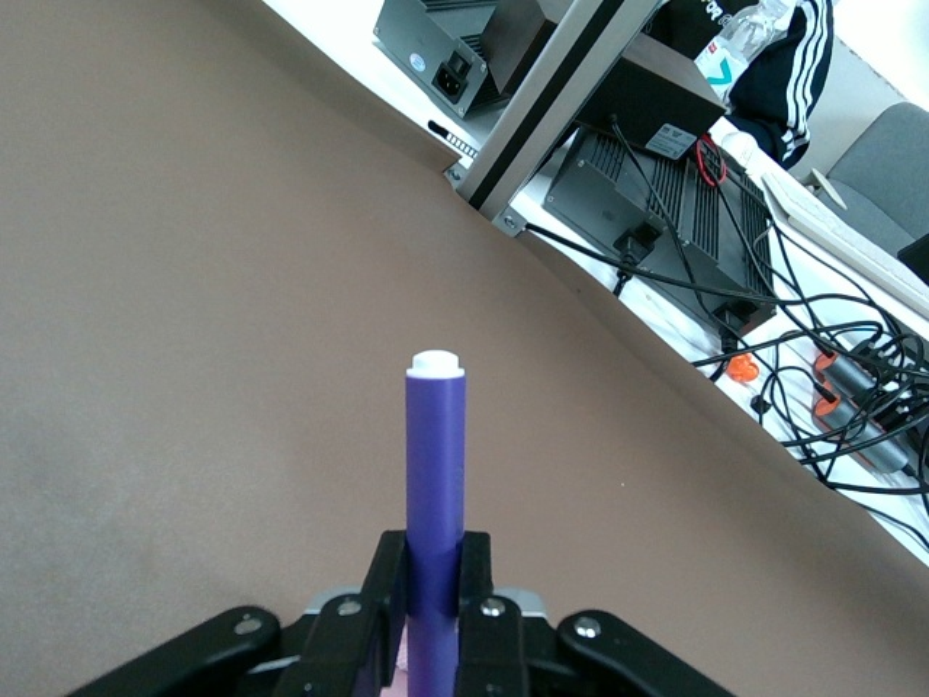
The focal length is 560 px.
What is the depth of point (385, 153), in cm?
43.3
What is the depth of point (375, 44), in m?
0.526
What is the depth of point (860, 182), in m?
1.706
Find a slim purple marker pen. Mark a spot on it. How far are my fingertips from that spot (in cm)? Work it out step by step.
Where the fingertips would meet: pixel (433, 567), depth ≈ 16.4 cm
Slim purple marker pen: pixel (433, 508), depth ≈ 14.0 cm
Forward = object depth − fingertip depth = 14.0 − 16.4 = -2.4 cm
Right of the fingertips ≈ 0.1 cm
Down from the fingertips ≈ -2.4 cm
Distance = √(forward² + right² + down²) = √((-2.4)² + 0.1² + (-2.4)²) = 3.4 cm
